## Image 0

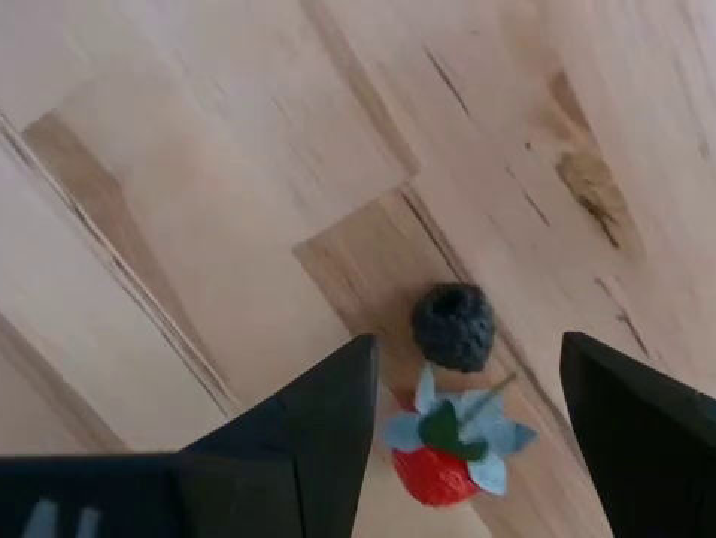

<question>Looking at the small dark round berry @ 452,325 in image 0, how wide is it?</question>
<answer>0.9 inches</answer>
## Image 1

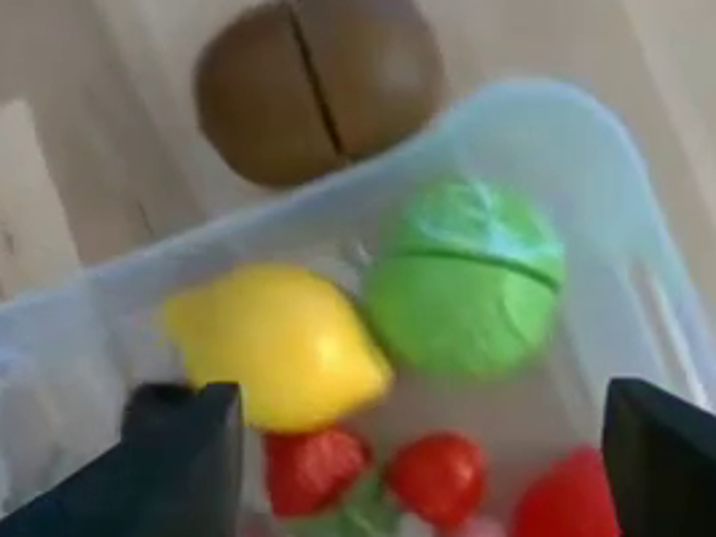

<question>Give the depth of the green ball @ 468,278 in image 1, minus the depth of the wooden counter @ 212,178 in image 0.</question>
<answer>3.1 inches</answer>
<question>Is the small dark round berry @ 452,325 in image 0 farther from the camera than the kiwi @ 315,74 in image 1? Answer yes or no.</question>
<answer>no</answer>
